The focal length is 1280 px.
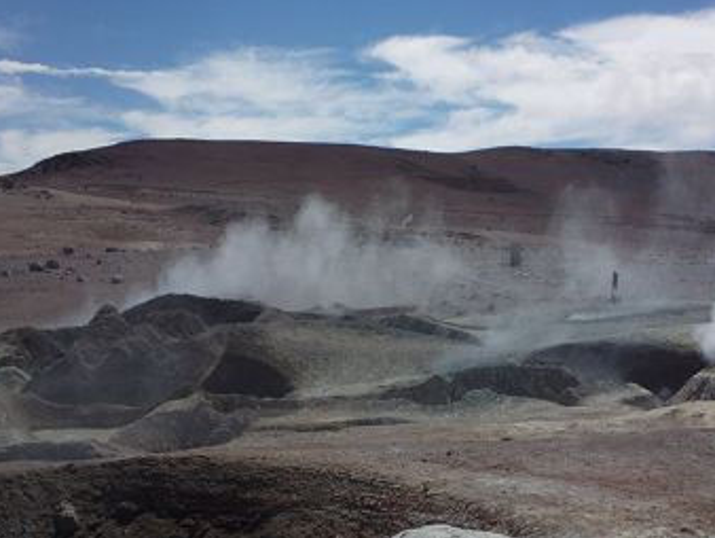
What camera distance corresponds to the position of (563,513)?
25.9 feet

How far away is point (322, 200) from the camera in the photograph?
2168 inches

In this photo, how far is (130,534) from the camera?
8958mm

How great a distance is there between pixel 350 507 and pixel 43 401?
8525 mm

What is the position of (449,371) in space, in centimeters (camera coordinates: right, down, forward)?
(118, 131, 1632)

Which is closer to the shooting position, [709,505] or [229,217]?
[709,505]

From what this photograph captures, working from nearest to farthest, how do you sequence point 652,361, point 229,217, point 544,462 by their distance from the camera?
1. point 544,462
2. point 652,361
3. point 229,217

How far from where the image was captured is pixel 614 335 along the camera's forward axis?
18.9 meters

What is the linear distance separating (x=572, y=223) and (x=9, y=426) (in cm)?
4415

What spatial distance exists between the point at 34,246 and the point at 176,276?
39.1 ft

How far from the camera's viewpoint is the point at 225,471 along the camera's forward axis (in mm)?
9225

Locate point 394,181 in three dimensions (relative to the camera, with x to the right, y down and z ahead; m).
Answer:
(1.86, -4.24, 63.77)

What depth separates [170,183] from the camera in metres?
66.3

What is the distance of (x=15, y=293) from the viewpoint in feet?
103

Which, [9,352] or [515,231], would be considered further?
[515,231]

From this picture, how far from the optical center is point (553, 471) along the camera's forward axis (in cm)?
943

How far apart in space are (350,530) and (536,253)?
114ft

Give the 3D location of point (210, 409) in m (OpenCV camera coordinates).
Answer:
(-1.65, 1.59, 14.53)

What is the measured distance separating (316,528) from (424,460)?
1.45m

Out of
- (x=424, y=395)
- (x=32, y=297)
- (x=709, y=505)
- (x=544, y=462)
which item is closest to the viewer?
(x=709, y=505)

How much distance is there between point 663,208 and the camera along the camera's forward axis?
210 feet

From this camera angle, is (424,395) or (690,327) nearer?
(424,395)

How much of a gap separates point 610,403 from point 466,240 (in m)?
30.2
